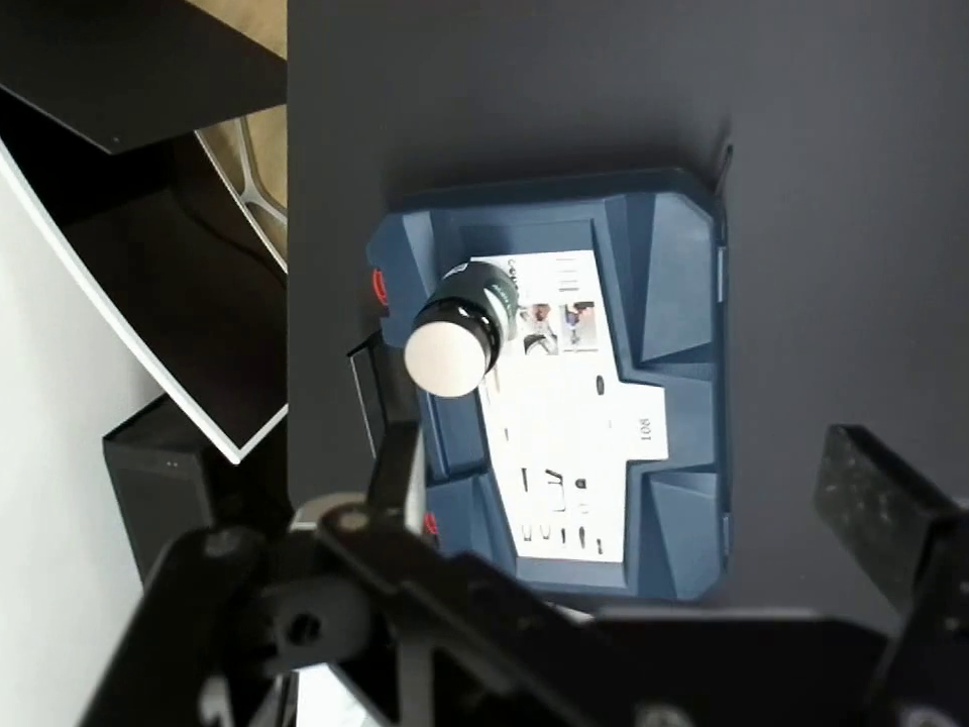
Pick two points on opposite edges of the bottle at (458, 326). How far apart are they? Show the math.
Real size ≈ 6.0 cm
Edge pixels: (426, 303), (498, 354)
Size in pixels = sqrt((498 - 426)^2 + (354 - 303)^2) = 88 px
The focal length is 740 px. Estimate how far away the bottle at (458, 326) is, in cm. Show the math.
Distance = focal length * real size / size in pixels = 740 * 6.0 / 88 = 50.5 cm
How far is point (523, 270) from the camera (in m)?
0.56
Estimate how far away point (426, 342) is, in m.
0.48
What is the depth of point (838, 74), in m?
0.54
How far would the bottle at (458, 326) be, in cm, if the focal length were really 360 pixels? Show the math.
Distance = focal length * real size / size in pixels = 360 * 6.0 / 88 = 24.5 cm
